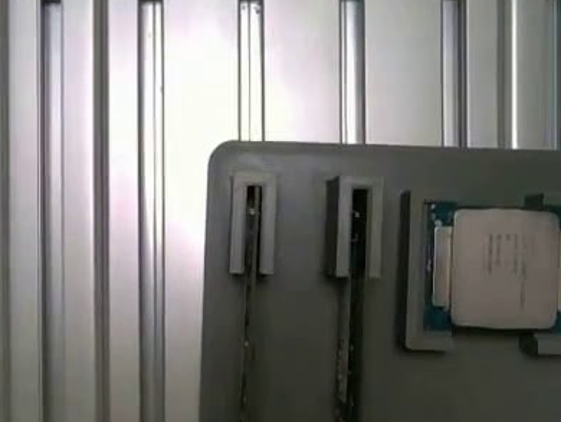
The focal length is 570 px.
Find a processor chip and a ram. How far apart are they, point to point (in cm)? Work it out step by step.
Processor chip: at (498, 268), depth ≈ 19.9 cm
Ram: at (249, 330), depth ≈ 21.3 cm
Difference across the image ≈ 9.0 cm
Depth difference = 21.3 - 19.9 = 1.4 cm
Distance = sqrt(difference across the image^2 + depth difference^2) = sqrt(9.0^2 + 1.4^2) = 9.1 cm
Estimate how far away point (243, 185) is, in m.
0.193
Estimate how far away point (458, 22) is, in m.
0.223
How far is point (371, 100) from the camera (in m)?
0.220
